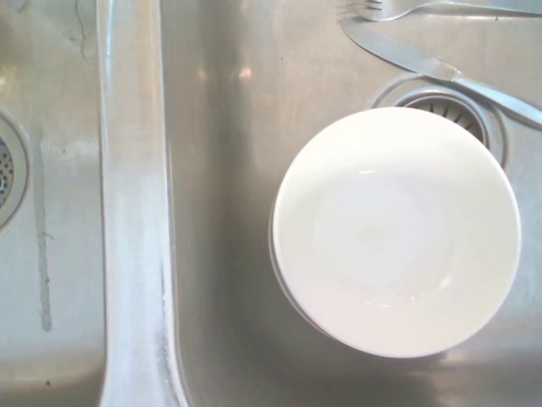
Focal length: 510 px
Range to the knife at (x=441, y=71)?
approx. 0.445 m
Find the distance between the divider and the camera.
approx. 0.230 m
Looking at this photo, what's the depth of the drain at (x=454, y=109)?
approx. 0.444 m
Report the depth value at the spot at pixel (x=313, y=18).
approx. 0.446 m
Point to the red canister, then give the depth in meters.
red canister not found
